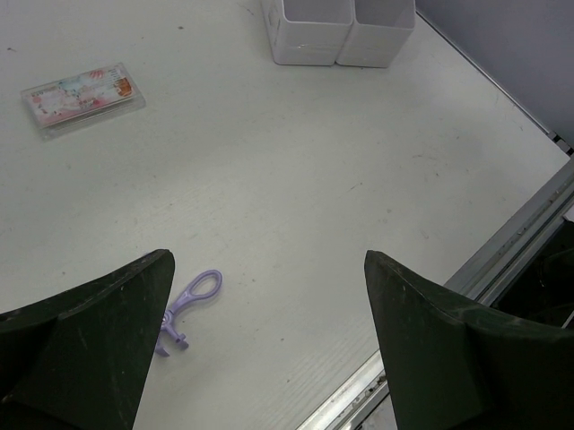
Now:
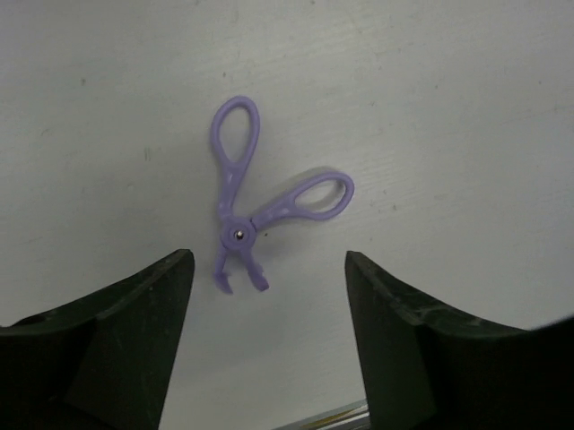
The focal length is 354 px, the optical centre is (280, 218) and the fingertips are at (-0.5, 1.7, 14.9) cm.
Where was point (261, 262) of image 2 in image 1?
[182, 333]
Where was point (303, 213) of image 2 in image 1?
[199, 296]
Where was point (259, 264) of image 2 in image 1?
[181, 334]
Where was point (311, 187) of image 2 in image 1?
[199, 281]
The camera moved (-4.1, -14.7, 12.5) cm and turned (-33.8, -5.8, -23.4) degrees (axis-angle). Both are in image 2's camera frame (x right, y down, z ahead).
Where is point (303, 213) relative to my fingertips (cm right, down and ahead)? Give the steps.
Same point in image 1: (199, 296)
Lens distortion: small
Without the rotation = (199, 296) rotated by (33.8, 5.8, 23.4) degrees = (251, 51)
Parallax in y = 51 - 213 = -162 px
Pixels from centre = 51 - 218 = -167 px
Depth = (focal length * move down - pixels from centre * move ahead) / parallax = (354 * (-14.7) - (-167) * 12.5) / (-162) = (-5203.8 - (-2087.5)) / (-162) = -3116.3 / (-162) = 19.2 cm
Right of the camera = (x - centre x) * depth / focal length = (303 - 280) * 19.2 / 354 = 1.2 cm
Down from the camera = (y - centre y) * depth / focal length = (213 - 218) * 19.2 / 354 = -0.3 cm
From the fingertips = (right, down, depth) - fingertips = (1.2, -0.3, 19.2) - (-0.5, 1.7, 14.9) = (1.7, -2.0, 4.3) cm
Between the fingers? no
